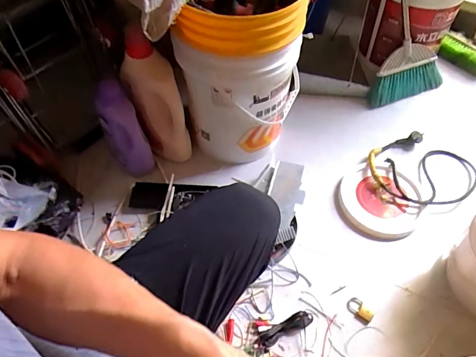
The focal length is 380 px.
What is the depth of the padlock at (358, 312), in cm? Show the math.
Opposite edges: (348, 300), (371, 321)
Physical span ≈ 6.9 cm
Span in pixels = √((371 − 348)² + (321 − 300)²) = 31 px
Distance = focal length × physical span / span in pixels = 380 × 6.9 / 31 = 84.6 cm
